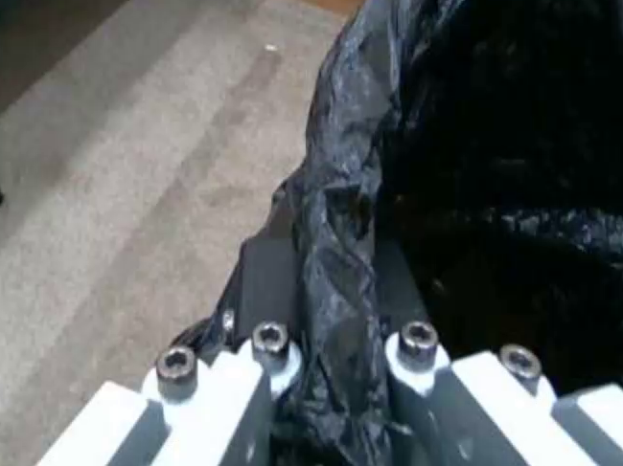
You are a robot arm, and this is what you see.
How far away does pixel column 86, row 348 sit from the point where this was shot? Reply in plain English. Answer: Close to 52.1 centimeters.
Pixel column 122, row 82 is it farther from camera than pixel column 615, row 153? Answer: yes
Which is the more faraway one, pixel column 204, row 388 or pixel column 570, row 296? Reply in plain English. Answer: That would be pixel column 570, row 296.
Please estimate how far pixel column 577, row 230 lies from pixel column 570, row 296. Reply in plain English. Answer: 2.0 centimeters or so.
